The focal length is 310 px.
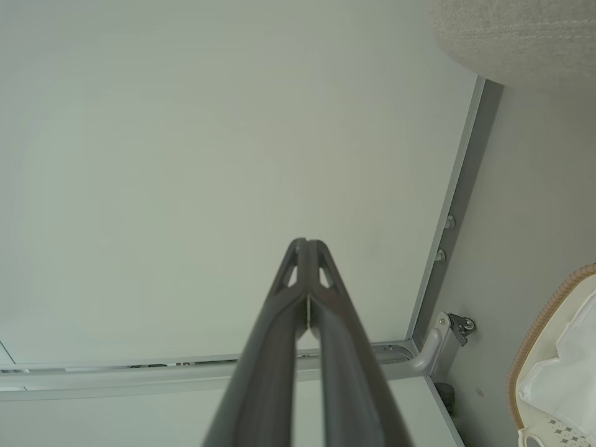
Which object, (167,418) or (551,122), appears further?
(167,418)

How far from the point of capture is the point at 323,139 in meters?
0.61

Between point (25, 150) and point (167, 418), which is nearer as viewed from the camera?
point (25, 150)

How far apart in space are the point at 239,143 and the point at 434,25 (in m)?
0.40

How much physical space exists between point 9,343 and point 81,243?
414 millimetres

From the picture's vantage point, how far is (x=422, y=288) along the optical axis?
2.742 feet

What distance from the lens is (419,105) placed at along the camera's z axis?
0.60 m

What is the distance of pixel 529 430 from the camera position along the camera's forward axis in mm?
401

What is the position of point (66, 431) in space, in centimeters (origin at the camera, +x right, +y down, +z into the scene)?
(-51.6, 46.5, 64.9)

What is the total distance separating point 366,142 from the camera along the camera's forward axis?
62.5cm

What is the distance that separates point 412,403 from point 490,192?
1.751ft

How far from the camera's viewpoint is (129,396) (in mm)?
727

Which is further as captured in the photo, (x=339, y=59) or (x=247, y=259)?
(x=247, y=259)

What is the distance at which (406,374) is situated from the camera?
79.4cm

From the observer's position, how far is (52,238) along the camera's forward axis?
0.64 meters

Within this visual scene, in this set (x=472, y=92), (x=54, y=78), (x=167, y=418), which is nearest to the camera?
(x=54, y=78)

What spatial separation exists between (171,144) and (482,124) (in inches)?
25.72

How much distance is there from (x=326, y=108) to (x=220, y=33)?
227 mm

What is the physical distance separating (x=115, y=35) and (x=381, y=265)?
2.391ft

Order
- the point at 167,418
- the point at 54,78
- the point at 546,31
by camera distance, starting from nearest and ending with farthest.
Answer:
the point at 546,31, the point at 54,78, the point at 167,418

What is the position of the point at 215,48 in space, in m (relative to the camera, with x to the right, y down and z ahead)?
(-0.143, -0.303, 0.518)

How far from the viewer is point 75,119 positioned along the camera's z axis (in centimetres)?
53.3

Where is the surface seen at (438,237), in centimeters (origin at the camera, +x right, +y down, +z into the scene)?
(35.1, 3.6, 75.7)
